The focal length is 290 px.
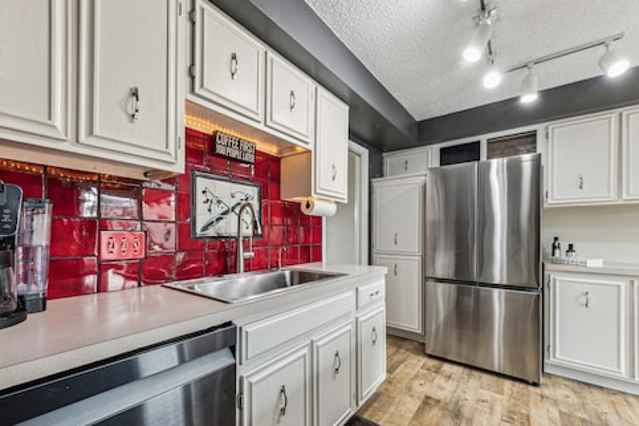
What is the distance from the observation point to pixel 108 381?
68 cm

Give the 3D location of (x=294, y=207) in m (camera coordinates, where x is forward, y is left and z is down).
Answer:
(2.32, 0.20, -0.03)

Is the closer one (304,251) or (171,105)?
(171,105)

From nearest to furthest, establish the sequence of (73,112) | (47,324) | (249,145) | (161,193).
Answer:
(47,324) < (73,112) < (161,193) < (249,145)

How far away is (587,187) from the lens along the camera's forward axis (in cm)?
253

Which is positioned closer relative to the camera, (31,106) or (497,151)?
(31,106)

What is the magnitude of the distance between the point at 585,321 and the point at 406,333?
57.2 inches

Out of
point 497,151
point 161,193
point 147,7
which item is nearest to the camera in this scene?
point 147,7

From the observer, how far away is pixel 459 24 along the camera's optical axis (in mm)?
1880

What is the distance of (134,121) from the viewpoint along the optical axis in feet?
3.50

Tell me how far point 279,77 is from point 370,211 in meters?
1.97

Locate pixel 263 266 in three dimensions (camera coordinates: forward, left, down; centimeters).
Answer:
(201, 40, 38)

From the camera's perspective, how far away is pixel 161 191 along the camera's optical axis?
4.70 ft

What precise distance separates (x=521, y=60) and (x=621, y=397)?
255 centimetres

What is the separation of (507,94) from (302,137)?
2.14m

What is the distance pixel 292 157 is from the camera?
81.8 inches

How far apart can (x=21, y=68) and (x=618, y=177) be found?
3.62 m

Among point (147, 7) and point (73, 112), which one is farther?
point (147, 7)

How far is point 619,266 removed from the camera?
2348 millimetres

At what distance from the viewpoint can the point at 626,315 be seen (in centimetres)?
218

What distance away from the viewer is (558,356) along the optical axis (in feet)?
7.82

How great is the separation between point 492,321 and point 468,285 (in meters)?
0.33

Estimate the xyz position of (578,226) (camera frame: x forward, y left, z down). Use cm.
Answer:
(277, -238, 13)
